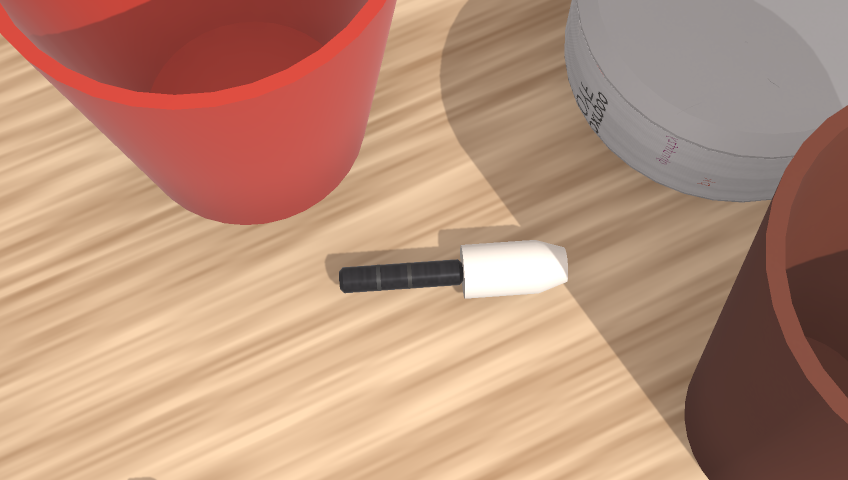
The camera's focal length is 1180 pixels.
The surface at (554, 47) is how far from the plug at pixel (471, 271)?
Roughly 2.9 inches

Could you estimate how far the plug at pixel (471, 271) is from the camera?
Roughly 11.1 inches

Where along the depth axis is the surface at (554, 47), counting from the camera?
Roughly 12.5 inches

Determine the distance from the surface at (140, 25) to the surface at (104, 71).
Roughly 0.8 inches

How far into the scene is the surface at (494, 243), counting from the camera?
Roughly 11.3 inches

